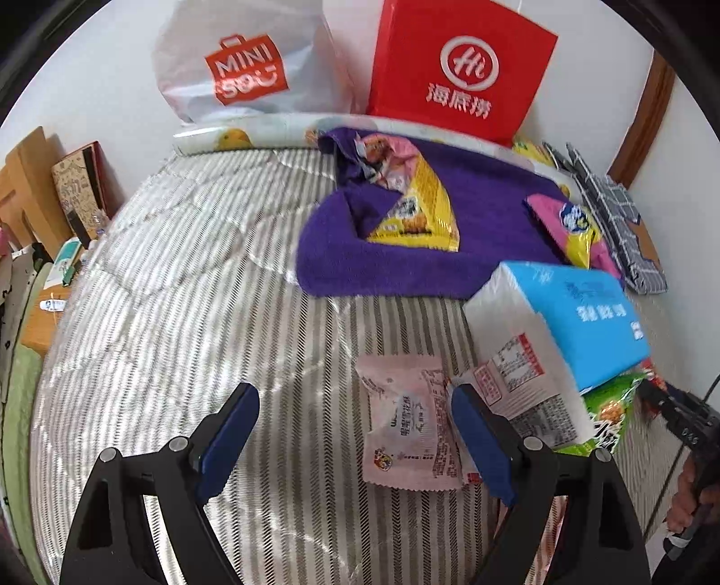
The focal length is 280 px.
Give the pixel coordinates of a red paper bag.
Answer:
(459, 72)

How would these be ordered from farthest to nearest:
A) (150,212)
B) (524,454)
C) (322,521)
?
(150,212) > (322,521) > (524,454)

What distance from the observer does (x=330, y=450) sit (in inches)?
5.04

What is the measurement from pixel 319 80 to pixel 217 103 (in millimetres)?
130

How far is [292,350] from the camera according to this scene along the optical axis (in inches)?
6.15

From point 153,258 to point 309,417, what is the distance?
0.179 m

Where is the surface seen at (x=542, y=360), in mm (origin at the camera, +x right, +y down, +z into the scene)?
(88, 22, 108)

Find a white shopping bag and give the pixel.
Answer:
(239,68)

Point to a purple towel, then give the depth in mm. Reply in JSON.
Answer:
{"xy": [450, 266], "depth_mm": 166}

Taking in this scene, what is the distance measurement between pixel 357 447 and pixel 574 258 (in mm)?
268

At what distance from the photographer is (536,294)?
12.7 centimetres

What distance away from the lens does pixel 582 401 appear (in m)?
0.091

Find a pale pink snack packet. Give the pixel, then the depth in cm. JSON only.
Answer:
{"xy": [405, 432], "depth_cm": 11.7}

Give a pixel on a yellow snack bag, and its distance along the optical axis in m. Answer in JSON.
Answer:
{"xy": [419, 212], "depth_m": 0.176}

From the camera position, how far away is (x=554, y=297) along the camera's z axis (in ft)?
0.416

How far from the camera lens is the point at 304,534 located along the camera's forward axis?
101 millimetres

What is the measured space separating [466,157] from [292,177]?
21.8cm

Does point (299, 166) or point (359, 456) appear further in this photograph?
point (299, 166)

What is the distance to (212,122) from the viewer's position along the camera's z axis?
0.248 meters

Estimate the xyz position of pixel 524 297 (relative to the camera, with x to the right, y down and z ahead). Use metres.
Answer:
(0.090, -0.008, 0.128)

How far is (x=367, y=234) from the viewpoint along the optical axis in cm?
20.6

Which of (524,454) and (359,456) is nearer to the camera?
(524,454)
